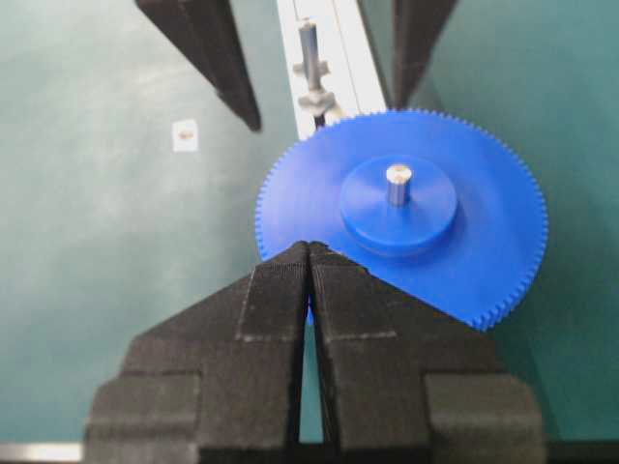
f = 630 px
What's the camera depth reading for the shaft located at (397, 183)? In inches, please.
11.0 inches
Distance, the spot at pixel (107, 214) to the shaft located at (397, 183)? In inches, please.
7.7 inches
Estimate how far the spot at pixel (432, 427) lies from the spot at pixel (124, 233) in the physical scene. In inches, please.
12.8 inches
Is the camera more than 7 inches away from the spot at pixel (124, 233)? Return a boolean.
true
